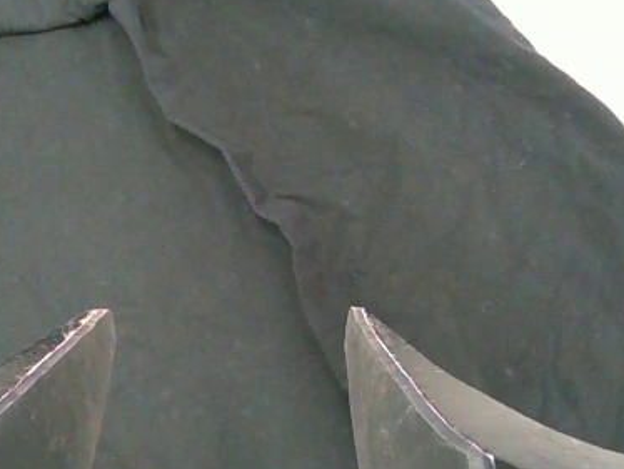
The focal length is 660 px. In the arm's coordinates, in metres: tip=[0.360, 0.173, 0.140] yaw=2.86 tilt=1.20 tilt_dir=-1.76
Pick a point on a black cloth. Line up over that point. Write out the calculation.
Black cloth: at (182, 87)
Where the gripper would land: (308, 385)
Offset right in the image ≈ -0.057 m
Offset up in the image ≈ 0.139 m
Image right, in the arm's axes = (cos(yaw), sin(yaw)) = (cos(2.86), sin(2.86)) = (-0.961, 0.278)
Image up, in the arm's axes = (-sin(yaw), cos(yaw)) = (-0.278, -0.961)
Move = offset right × image right + offset up × image up = -0.057 × (-0.961, 0.278) + 0.139 × (-0.278, -0.961) = (0.016, -0.149) m
New position = tip + move = (0.360, 0.173) + (0.016, -0.149) = (0.376, 0.024) m
Distance to move = √(0.016² + (-0.149)²) = 0.150 m
Lined up before the move (within 0.02 m)? 0.150 ≥ 0.02, so no
